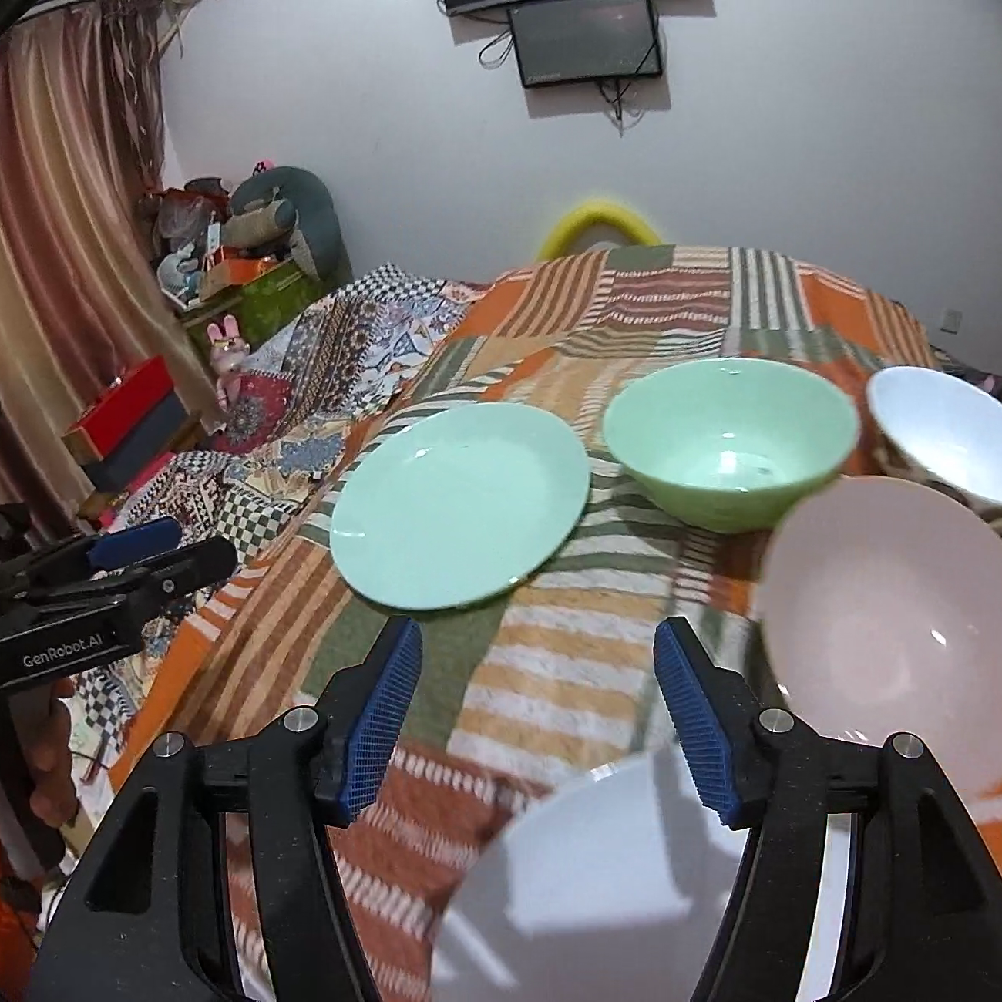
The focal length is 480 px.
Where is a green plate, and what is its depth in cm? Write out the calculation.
Position in the image: (472, 495)
Endpoints: (338, 568), (582, 446)
Size in pixels = sqrt((582 - 338)**2 + (568 - 446)**2) = 273 px
Physical size ~ 17.9 cm
Depth = focal length * physical size / size in pixels = 480 * 17.9 / 273 = 31.5 cm
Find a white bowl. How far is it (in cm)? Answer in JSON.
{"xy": [935, 418], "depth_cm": 24.9}
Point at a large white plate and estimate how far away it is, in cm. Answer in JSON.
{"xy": [601, 896], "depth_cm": 13.9}
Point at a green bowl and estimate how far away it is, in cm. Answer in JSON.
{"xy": [725, 443], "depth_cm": 28.2}
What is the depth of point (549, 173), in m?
1.160
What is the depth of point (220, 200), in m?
1.207
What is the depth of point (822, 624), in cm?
19.2
